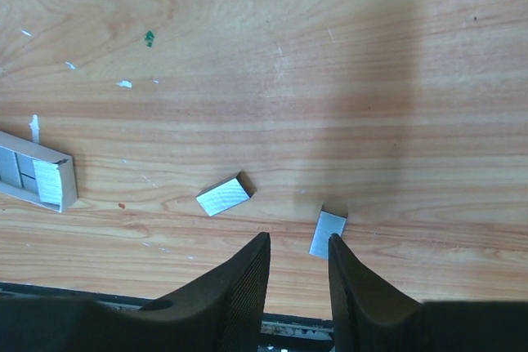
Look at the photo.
Q1. Along the approach vector, what's the offset from the TCP to the white box at (33,176)?
1) 4.3cm 2) 6.8cm 3) 10.7cm
A1. 1) 4.3cm

Q2. Determine whether the white box at (33,176) is positioned to the right of the gripper in the frame.
1) Yes 2) No
A2. 2) No

